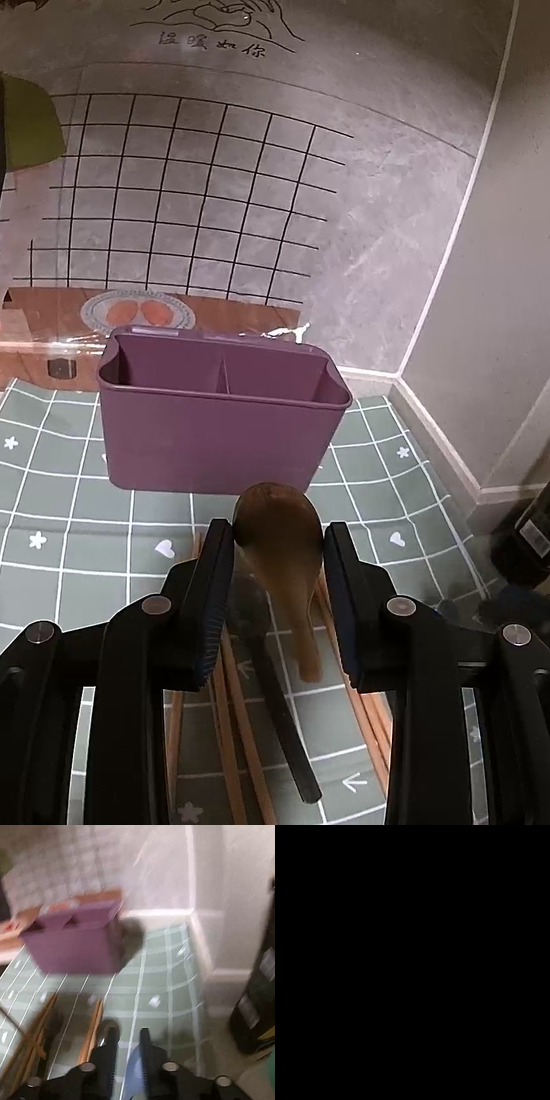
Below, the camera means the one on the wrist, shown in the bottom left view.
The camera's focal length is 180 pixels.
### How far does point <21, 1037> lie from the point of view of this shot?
22.0 cm.

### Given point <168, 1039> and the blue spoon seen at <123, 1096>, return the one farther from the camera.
Point <168, 1039>.

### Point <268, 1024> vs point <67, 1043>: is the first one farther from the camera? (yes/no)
No.

